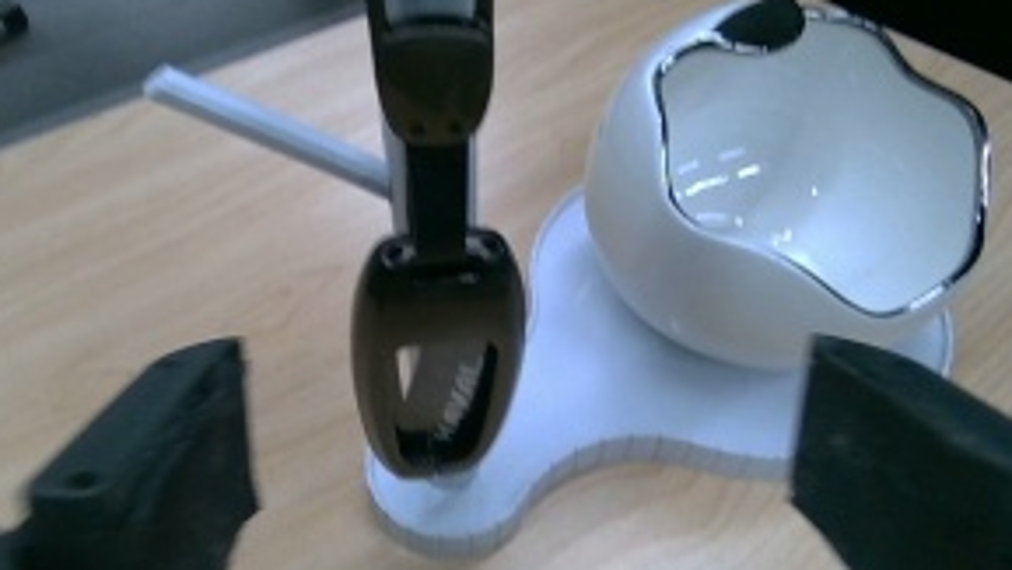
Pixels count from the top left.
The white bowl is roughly 0.122 m across.
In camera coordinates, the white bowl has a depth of 0.308 m.
